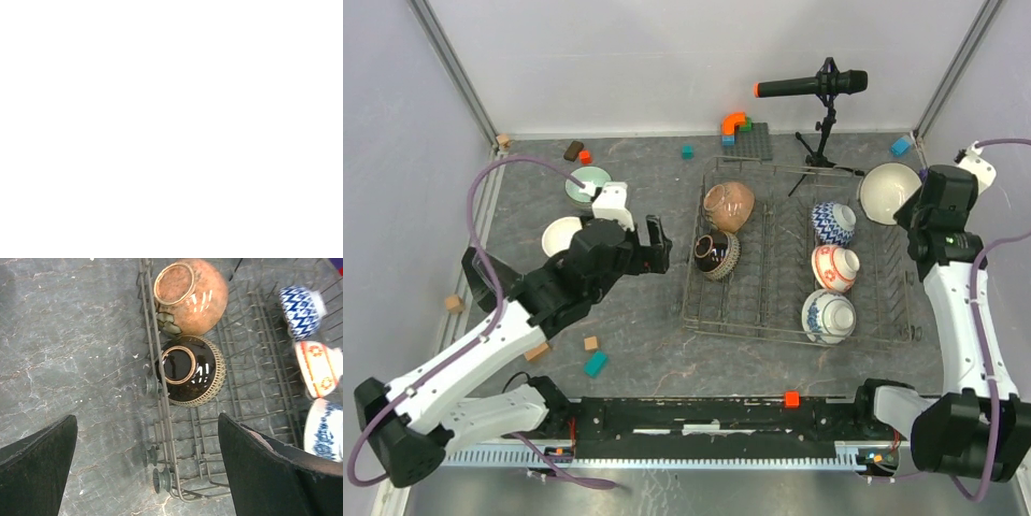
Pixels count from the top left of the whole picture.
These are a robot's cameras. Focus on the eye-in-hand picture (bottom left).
(1) In terms of depth, which comes first from the camera: point (318, 379) or the dark bowl seen at (191, 369)? Tell me briefly.
Solution: The dark bowl seen at (191, 369) is closer.
(2) Point (236, 385) vs point (88, 449), which is nearer the lens? Tell me briefly.
Solution: It's point (88, 449).
(3) Tell me how far it is between point (25, 430) and the dark bowl seen at (191, 369). I need it in mm. Tell me briefly.
Solution: Straight line: 248 mm.
(4) What depth does the camera see point (190, 295) at (mm)? Tell me briefly.
Solution: Depth: 348 mm.
(5) At what distance from the camera does point (261, 342) appear (mm)? Tell me briefly.
Solution: About 513 mm.
(6) Range to point (25, 430) (mm)? Tell me briefly.
Solution: 327 mm from the camera.
